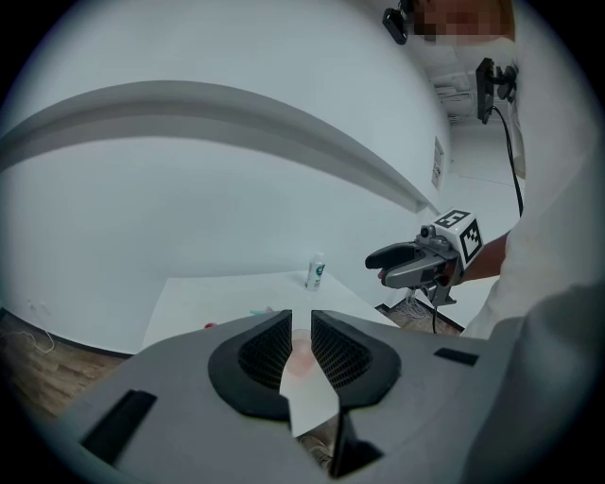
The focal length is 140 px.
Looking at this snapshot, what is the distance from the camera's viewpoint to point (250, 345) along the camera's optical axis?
2.56 inches

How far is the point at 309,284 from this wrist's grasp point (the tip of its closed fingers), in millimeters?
524

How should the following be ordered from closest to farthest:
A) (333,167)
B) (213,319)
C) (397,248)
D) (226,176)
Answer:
(397,248)
(213,319)
(226,176)
(333,167)

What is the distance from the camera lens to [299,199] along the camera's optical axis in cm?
70.8

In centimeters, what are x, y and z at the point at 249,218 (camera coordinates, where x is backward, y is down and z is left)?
(-61.6, -10.7, 25.1)

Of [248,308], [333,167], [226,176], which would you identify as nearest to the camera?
[248,308]

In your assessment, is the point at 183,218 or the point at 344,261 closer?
the point at 183,218

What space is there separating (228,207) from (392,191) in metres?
1.24

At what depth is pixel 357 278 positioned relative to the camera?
3.846 ft

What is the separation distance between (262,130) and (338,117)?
0.34 metres

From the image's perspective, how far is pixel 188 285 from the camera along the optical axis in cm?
47.0

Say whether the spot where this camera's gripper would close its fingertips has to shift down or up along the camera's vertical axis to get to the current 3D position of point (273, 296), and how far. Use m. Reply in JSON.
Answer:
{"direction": "down", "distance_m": 0.162}

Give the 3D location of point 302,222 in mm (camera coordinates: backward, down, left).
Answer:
(-753, -106, 13)

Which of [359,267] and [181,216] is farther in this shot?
[359,267]

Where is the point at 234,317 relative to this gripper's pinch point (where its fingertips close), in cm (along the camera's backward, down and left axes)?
(-28.7, 18.4, 22.9)

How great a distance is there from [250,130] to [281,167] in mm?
215

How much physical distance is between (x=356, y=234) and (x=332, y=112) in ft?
2.53

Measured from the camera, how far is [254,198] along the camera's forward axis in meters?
0.60

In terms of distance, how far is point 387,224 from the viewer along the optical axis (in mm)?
1167

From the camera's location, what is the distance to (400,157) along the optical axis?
0.78 meters

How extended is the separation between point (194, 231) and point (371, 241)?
1.18 m

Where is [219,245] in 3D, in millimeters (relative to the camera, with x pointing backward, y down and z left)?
(-583, 13, 378)

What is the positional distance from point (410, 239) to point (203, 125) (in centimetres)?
209.8

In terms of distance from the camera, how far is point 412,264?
0.17 m

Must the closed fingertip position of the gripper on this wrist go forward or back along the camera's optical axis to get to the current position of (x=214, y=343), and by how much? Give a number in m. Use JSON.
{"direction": "back", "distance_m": 0.051}

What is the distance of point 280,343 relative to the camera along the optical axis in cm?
9.3

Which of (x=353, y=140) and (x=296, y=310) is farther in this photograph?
(x=353, y=140)
